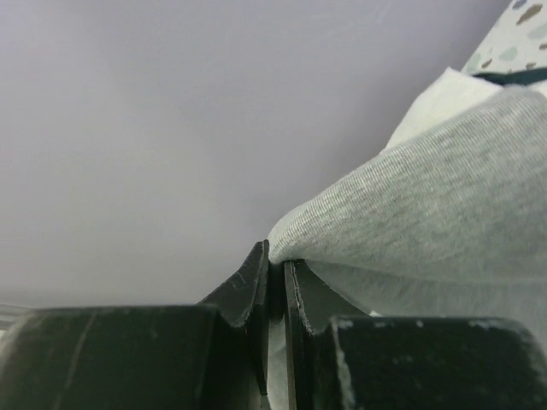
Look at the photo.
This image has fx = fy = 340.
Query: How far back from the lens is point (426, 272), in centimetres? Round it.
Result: 16
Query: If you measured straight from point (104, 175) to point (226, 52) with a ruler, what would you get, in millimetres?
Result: 246
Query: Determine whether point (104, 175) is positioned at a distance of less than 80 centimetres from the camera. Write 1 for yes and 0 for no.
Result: 1
